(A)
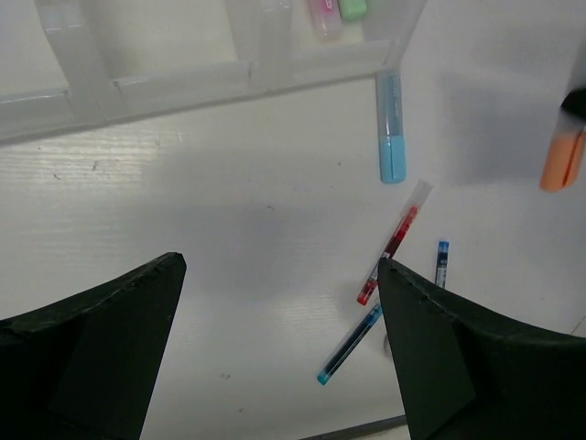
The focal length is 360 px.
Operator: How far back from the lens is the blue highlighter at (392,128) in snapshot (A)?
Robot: 33.8cm
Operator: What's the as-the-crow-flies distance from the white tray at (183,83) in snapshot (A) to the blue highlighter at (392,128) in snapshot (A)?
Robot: 19.2cm
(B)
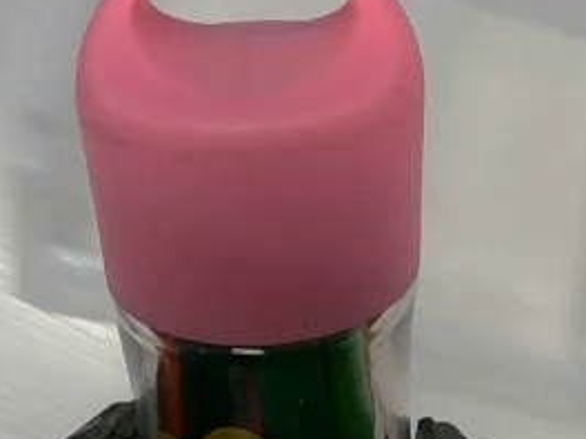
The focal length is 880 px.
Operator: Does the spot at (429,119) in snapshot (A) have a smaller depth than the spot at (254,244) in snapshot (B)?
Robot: no
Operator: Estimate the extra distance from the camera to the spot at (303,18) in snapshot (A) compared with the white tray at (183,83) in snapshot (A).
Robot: 5.6cm
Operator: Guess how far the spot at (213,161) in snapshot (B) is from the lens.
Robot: 10.1cm
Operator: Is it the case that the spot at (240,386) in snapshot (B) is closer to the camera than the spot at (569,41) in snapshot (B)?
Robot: yes
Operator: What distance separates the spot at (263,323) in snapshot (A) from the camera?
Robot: 33.5cm
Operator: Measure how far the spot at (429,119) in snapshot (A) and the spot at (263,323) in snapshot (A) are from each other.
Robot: 26.1cm
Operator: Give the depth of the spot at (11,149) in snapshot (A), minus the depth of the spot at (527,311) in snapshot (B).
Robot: -12.7cm
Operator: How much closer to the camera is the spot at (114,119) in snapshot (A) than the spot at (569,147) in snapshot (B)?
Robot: 12.3cm
